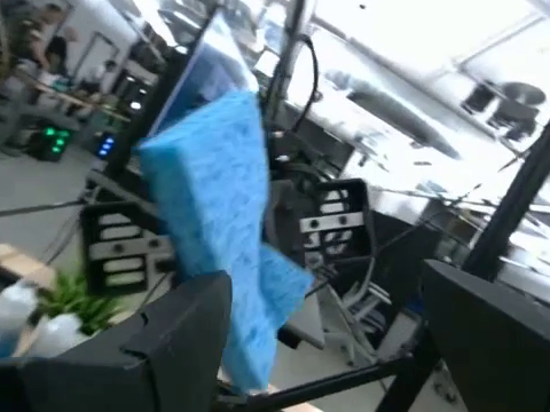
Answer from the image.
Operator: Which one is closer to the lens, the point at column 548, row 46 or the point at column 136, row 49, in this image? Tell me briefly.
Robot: Closer: the point at column 548, row 46
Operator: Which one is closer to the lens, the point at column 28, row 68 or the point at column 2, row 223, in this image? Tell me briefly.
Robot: Closer: the point at column 2, row 223
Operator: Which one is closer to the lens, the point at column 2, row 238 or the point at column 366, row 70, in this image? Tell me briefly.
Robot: Closer: the point at column 2, row 238
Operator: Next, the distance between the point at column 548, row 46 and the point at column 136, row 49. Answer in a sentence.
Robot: I'd say 4.56 m.
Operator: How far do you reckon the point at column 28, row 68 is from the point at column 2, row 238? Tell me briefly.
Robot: 2.43 m or so.
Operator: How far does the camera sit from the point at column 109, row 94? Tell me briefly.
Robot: Roughly 4.94 m.
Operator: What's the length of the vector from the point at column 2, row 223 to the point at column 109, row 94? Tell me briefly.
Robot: Roughly 2.82 m in a straight line.
